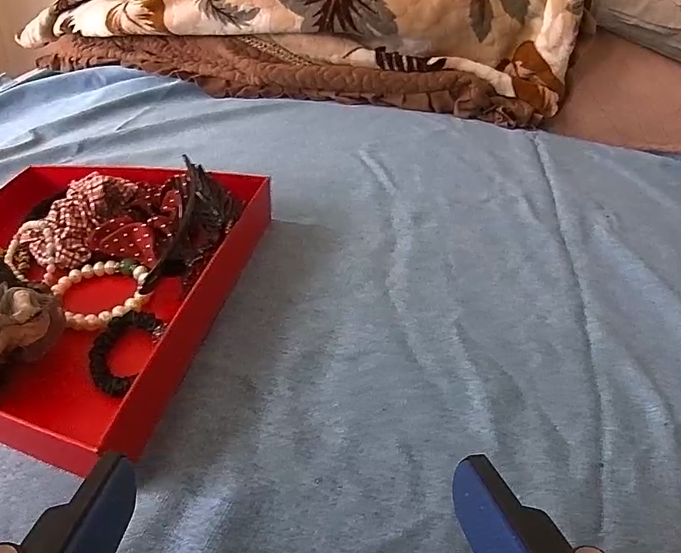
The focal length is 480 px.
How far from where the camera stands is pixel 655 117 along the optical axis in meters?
0.530

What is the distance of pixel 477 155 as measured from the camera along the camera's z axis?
0.464 m

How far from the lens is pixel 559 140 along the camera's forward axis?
524 mm

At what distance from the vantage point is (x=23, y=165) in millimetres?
429

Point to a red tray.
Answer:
[68, 428]

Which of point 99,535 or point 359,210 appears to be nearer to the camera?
point 99,535

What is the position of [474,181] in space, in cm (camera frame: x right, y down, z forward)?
(12.2, -8.7, 41.7)

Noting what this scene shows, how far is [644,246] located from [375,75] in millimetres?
365

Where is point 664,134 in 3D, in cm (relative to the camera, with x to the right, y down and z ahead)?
(45.5, -20.9, 53.7)

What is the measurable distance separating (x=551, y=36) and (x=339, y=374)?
0.478 meters

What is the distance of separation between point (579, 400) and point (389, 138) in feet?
1.088

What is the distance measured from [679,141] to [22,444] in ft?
2.546

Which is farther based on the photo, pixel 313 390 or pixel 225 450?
pixel 313 390

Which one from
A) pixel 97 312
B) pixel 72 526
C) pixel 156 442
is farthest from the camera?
pixel 97 312

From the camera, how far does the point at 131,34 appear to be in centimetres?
63.1

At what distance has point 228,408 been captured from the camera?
8.70 inches

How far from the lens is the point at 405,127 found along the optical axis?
0.511m

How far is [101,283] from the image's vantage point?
0.283 meters
